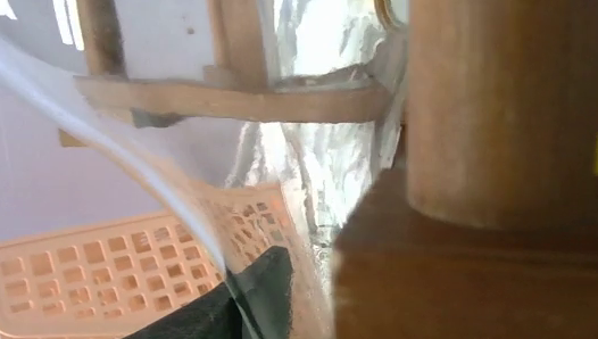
The vector from the surface at (55, 308) to the surface at (33, 173) has a length of 20 cm.
Along the camera's viewing axis, the surface at (33, 173) is 58 cm out.
Between the surface at (51, 275) and the surface at (55, 143), the one that lies farther from the camera is the surface at (55, 143).
Measured from the camera, the surface at (16, 325) is 42 cm away.
